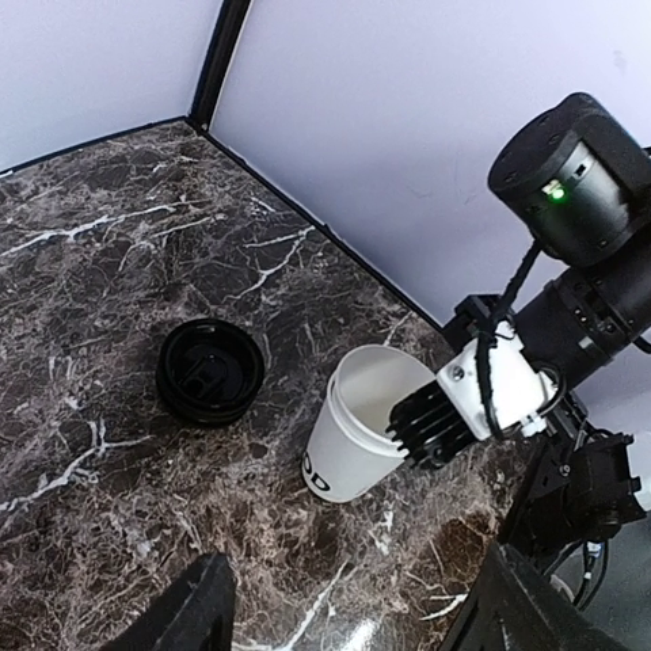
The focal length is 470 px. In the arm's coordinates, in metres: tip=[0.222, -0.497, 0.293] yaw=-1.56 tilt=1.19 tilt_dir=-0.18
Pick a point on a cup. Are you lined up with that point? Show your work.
Cup: pixel (350, 455)
Going straight down, the gripper lands at: (200, 631)
Error right in the picture: about 0.076 m
Error up in the picture: about 0.123 m
Picture right, in the arm's axes = (cos(yaw), sin(yaw)) = (cos(-1.56), sin(-1.56)) = (0.011, -1.000)
Picture up, in the arm's axes = (-sin(yaw), cos(yaw)) = (1.000, 0.011)
Move = error right * picture right + error up * picture up = 0.076 * (0.011, -1.000) + 0.123 * (1.000, 0.011) = (0.124, -0.075) m
Target = tip + move = (0.222, -0.497) + (0.124, -0.075) = (0.346, -0.572) m
Distance to move = sqrt(0.124^2 + (-0.075)^2) = 0.145 m
Lined up (within 0.02 m)? 0.145 >= 0.02, so no
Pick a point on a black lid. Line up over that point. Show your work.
Black lid: pixel (212, 362)
Going straight down, the gripper lands at: (200, 631)
Error right in the picture: about -0.026 m (measured in the arm's xy plane; from this camera angle, the point appears right of the landing spot)
Error up in the picture: about 0.217 m
Picture right, in the arm's axes = (cos(yaw), sin(yaw)) = (cos(-1.56), sin(-1.56)) = (0.011, -1.000)
Picture up, in the arm's axes = (-sin(yaw), cos(yaw)) = (1.000, 0.011)
Move = error right * picture right + error up * picture up = -0.026 * (0.011, -1.000) + 0.217 * (1.000, 0.011) = (0.217, 0.028) m
Target = tip + move = (0.222, -0.497) + (0.217, 0.028) = (0.439, -0.469) m
Distance to move = sqrt(0.217^2 + 0.028^2) = 0.219 m
Already lined up (within 0.02 m)? 0.219 >= 0.02, so no
